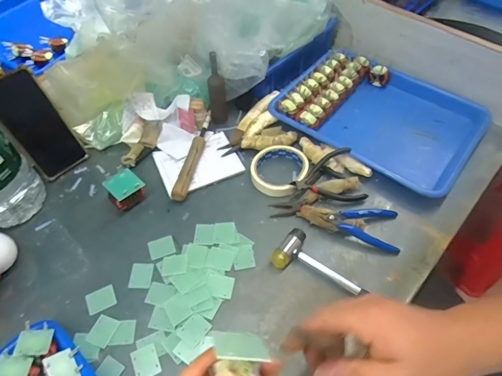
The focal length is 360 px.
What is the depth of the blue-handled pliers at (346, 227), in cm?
53.5
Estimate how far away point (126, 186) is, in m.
0.534
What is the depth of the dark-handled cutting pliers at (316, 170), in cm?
56.7
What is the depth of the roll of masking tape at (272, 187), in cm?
59.1
